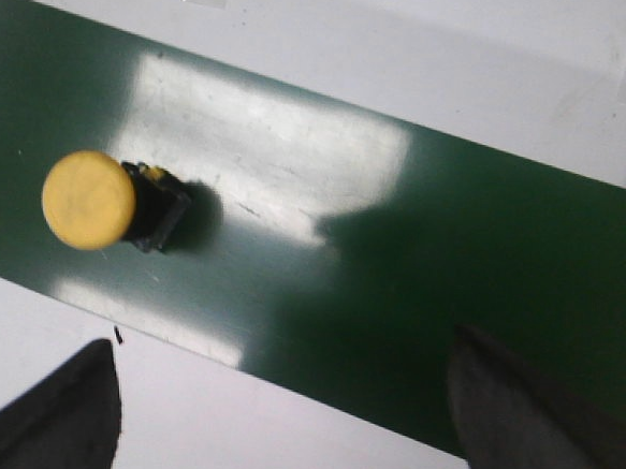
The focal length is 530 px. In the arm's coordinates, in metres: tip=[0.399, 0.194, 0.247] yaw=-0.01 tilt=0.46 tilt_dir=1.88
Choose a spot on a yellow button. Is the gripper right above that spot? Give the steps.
Yellow button: pixel (87, 194)
Spot straight below the gripper: (336, 313)
Offset right in the image: about -0.089 m
Offset up in the image: about 0.053 m
Image right, in the arm's axes = (cos(yaw), sin(yaw)) = (cos(-0.01), sin(-0.01)) = (1.000, -0.010)
Image up, in the arm's axes = (-sin(yaw), cos(yaw)) = (0.010, 1.000)
Move = offset right * image right + offset up * image up = -0.089 * (1.000, -0.010) + 0.053 * (0.010, 1.000) = (-0.088, 0.054) m
New position = tip + move = (0.399, 0.194) + (-0.088, 0.054) = (0.311, 0.248) m
Length of the move = sqrt((-0.088)^2 + 0.054^2) = 0.103 m
Lined up (within 0.02 m)? 0.103 >= 0.02, so no
